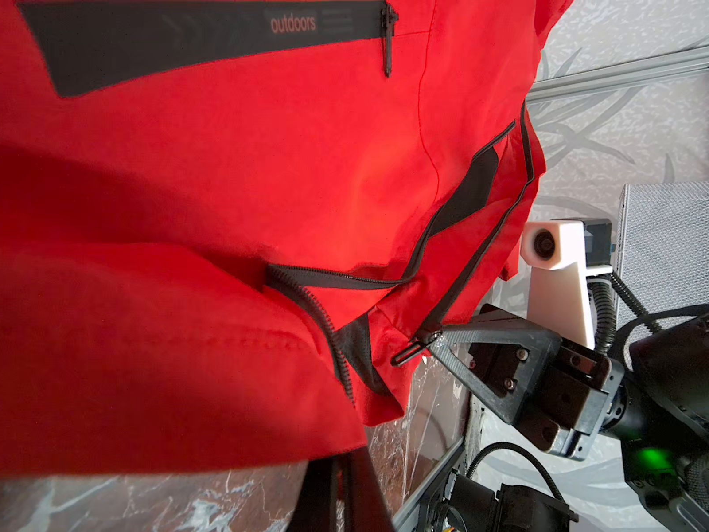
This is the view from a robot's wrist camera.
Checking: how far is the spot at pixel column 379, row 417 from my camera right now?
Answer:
Estimated at 21 cm.
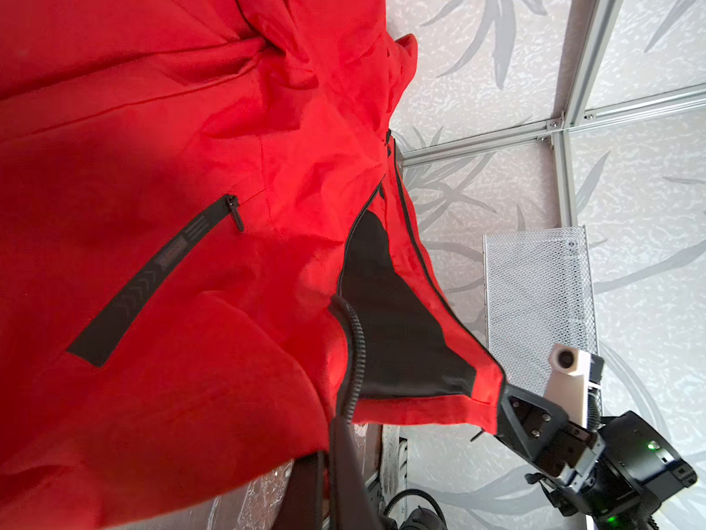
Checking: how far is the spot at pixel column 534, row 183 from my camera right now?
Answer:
Estimated at 77 cm.
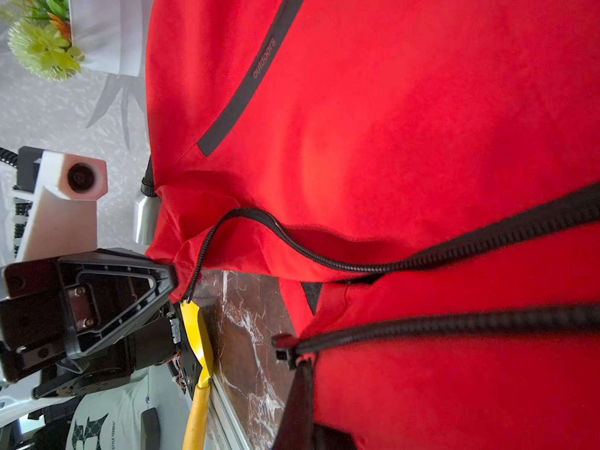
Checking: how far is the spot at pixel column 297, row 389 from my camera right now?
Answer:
Estimated at 8 cm.
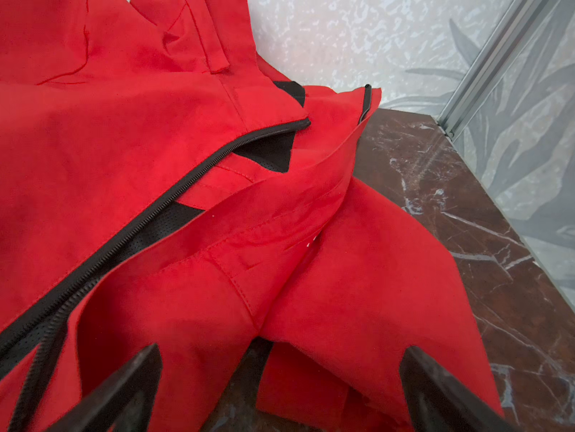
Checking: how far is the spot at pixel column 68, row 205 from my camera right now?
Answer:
Estimated at 14 cm.
